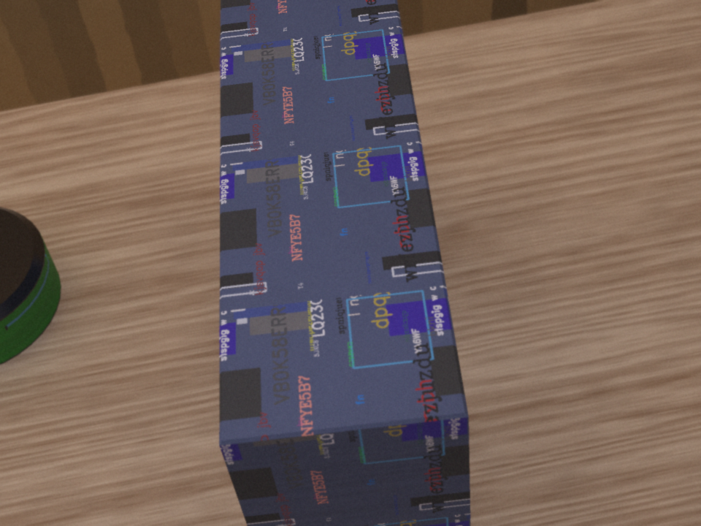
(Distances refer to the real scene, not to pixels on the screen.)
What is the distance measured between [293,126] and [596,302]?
0.247 meters

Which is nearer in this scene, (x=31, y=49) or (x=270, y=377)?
(x=270, y=377)

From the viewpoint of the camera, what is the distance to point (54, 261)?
1.851ft

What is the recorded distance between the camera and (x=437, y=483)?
26.9 cm

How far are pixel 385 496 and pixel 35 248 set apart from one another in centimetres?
30.4

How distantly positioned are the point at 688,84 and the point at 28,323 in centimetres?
37.2

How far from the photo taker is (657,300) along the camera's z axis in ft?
1.683

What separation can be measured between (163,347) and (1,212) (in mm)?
107

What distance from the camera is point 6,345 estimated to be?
513mm

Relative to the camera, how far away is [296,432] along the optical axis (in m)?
0.248

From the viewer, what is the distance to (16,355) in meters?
0.521

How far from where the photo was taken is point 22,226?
1.749ft

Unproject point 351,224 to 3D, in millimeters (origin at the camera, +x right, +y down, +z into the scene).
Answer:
(0, -10, 288)

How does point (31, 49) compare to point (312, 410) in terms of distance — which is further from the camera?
point (31, 49)

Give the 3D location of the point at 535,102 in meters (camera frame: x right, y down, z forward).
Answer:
(0.102, -0.089, 0.608)

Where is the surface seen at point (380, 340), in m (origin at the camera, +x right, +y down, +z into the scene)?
(0.007, 0.019, 0.263)

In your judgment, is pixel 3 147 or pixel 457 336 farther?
pixel 3 147

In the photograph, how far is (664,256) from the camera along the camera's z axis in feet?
1.738

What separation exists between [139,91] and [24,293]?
18.1 centimetres

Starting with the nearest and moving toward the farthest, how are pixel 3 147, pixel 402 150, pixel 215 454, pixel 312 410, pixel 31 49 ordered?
1. pixel 312 410
2. pixel 402 150
3. pixel 215 454
4. pixel 3 147
5. pixel 31 49

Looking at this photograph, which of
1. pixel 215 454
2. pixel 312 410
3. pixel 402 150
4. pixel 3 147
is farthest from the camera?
pixel 3 147

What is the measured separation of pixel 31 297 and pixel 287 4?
228mm

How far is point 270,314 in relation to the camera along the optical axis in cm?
27.1
